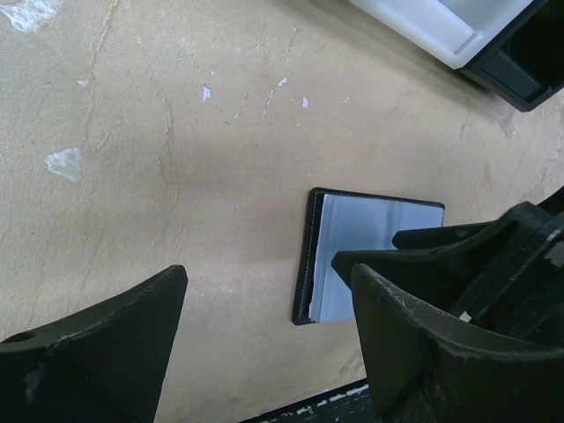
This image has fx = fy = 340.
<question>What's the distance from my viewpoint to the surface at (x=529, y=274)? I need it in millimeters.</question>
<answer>141 millimeters</answer>
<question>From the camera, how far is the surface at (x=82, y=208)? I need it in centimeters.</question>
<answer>17.9 centimeters</answer>
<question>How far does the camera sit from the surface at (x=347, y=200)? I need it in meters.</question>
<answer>0.259 meters</answer>
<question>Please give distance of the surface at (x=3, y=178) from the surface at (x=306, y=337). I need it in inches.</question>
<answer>8.5 inches</answer>
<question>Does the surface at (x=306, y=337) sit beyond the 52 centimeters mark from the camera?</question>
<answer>no</answer>
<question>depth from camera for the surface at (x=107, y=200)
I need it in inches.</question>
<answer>7.3 inches</answer>
